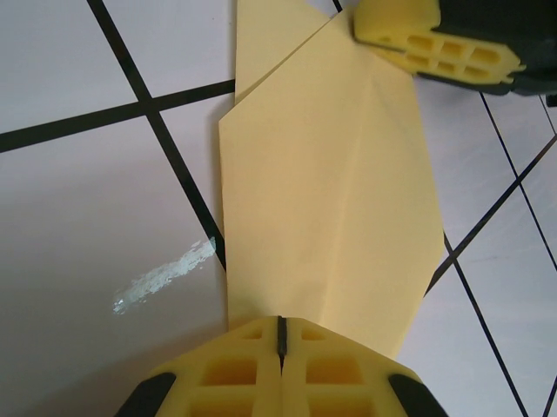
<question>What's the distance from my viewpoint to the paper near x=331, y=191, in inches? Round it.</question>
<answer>5in</answer>
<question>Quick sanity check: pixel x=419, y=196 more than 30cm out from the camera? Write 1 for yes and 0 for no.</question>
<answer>0</answer>
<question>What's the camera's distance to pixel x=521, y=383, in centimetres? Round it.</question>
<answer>17cm</answer>
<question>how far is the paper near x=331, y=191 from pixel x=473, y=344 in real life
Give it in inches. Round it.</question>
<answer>4in</answer>
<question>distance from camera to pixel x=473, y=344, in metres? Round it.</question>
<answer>0.15m</answer>
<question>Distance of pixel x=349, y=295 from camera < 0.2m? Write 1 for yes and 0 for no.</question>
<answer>1</answer>
